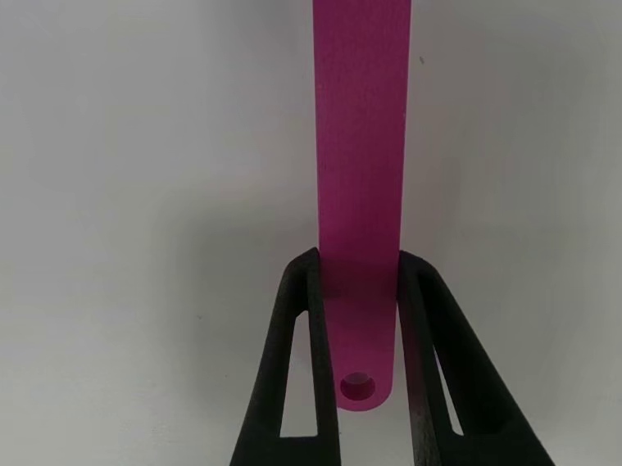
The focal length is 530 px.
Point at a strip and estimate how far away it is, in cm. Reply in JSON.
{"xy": [360, 123], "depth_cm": 10.3}
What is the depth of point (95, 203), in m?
0.147
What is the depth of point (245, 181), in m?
0.144
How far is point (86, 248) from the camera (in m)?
0.149
